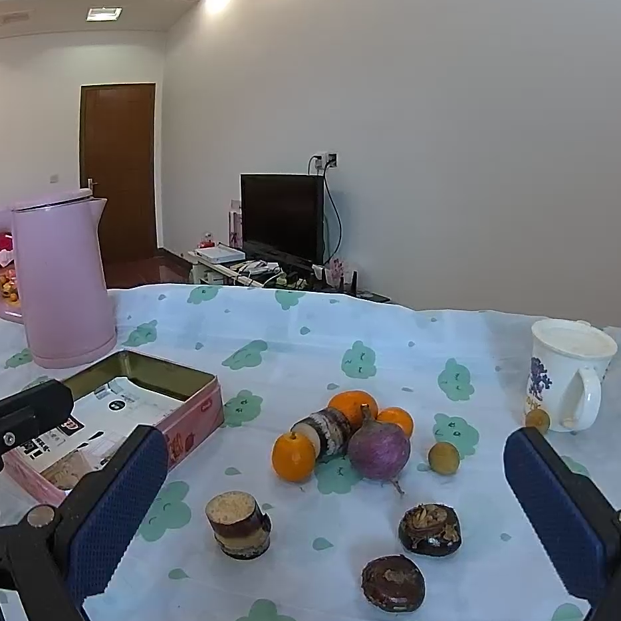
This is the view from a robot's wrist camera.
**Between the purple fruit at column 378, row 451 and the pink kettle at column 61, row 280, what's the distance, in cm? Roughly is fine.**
44 cm.

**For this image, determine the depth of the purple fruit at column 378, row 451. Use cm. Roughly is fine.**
30 cm.

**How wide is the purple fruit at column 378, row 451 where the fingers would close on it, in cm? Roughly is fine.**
5 cm.

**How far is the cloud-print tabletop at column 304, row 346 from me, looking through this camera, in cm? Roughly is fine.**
53 cm.

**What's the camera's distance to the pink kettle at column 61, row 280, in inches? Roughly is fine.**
17 in.

